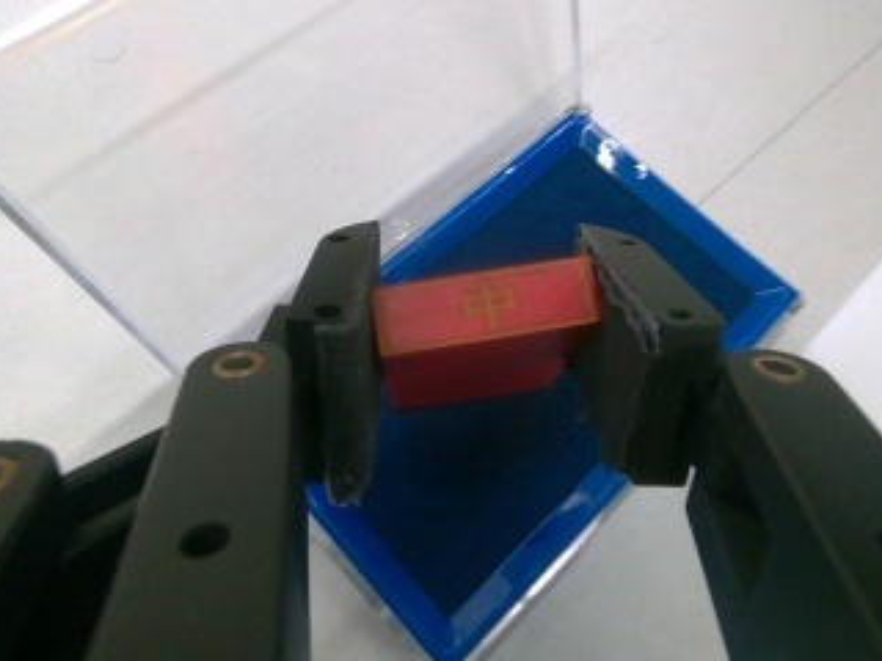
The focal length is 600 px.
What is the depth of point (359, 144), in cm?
19.3
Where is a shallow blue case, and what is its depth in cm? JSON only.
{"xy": [472, 516], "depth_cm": 13.9}
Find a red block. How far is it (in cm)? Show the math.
Location: (480, 331)
Edge pixels: (382, 350), (600, 316)
Size in pixels = sqrt((600 - 382)^2 + (350 - 316)^2) = 221 px
Actual size: about 2.9 cm
Distance from the camera = focal length * actual size / size in pixels = 600 * 2.9 / 221 = 7.9 cm
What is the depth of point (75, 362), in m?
0.16
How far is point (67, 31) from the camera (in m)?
0.20
